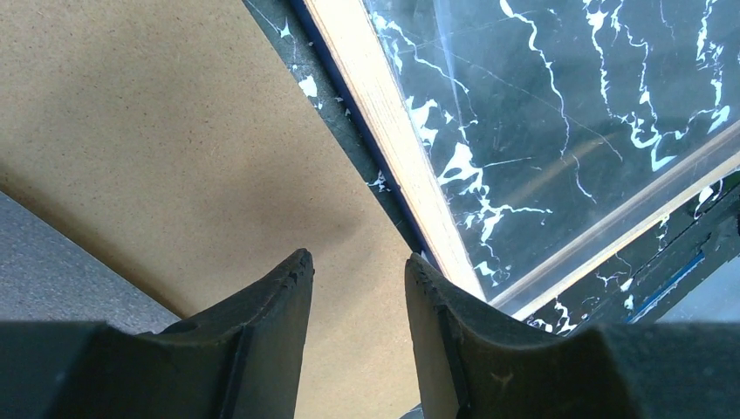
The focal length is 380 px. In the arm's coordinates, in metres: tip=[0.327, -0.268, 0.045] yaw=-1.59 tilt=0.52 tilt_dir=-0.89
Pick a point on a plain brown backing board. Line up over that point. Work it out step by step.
Plain brown backing board: pixel (173, 157)
Going straight down, the gripper lands at: (337, 228)
Gap right in the image ≈ -0.057 m
Gap up in the image ≈ 0.044 m
Image right, in the arm's axes = (cos(yaw), sin(yaw)) = (cos(-1.59), sin(-1.59)) = (-0.019, -1.000)
Image up, in the arm's axes = (-sin(yaw), cos(yaw)) = (1.000, -0.019)
Move = gap right · image right + gap up · image up = -0.057 · (-0.019, -1.000) + 0.044 · (1.000, -0.019) = (0.045, 0.056) m
Target = tip + move = (0.327, -0.268) + (0.045, 0.056) = (0.372, -0.212) m
Length of the move = √(0.045² + 0.056²) = 0.072 m
Lined up before the move (within 0.02 m)? 0.072 ≥ 0.02, so no
